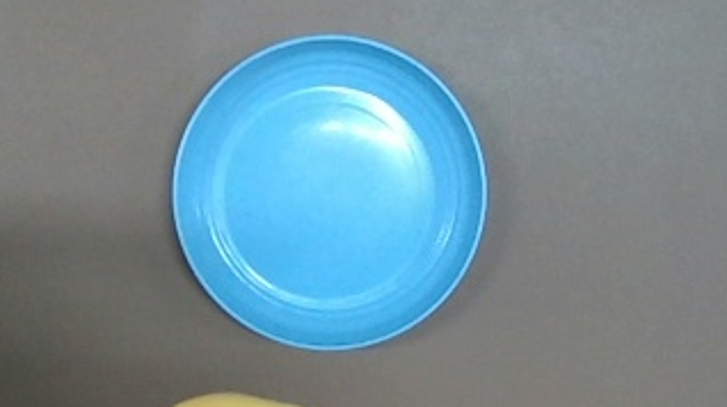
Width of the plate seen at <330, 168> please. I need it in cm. 19.6 cm
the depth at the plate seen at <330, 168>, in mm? 567 mm
